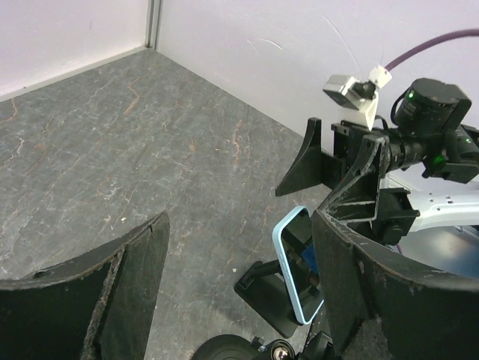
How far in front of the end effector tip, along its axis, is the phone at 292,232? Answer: 0.100 m from the fingertips.
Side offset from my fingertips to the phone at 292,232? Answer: Roughly 0.061 m right for the phone at 292,232.
